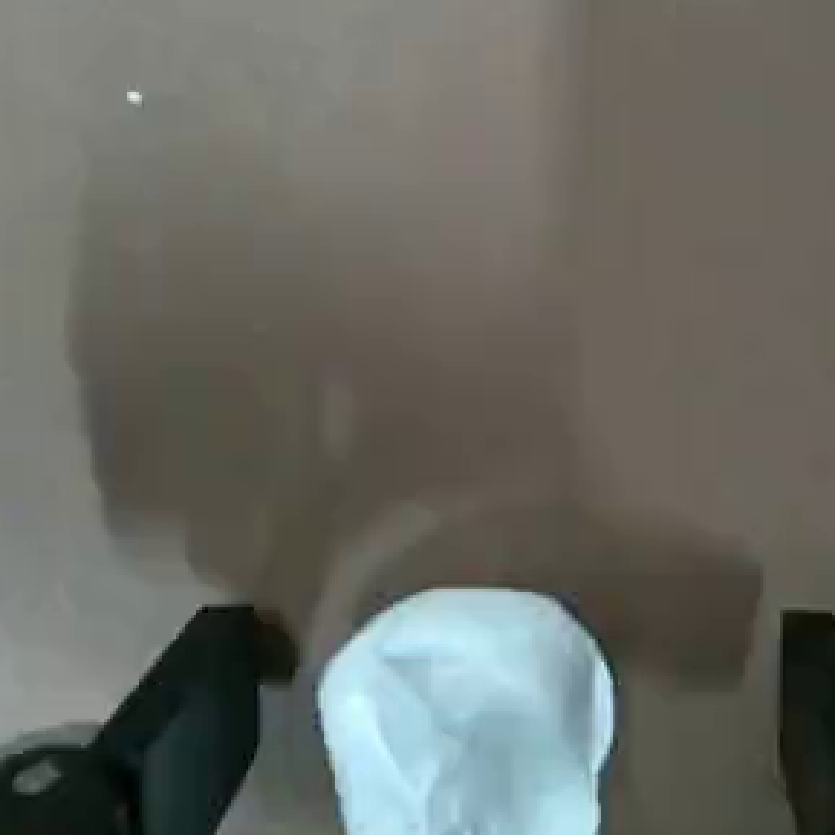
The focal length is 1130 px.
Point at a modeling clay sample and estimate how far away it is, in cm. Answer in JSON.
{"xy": [469, 767], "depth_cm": 14.5}
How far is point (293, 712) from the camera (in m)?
0.16
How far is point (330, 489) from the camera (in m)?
0.15
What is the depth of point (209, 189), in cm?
13.6
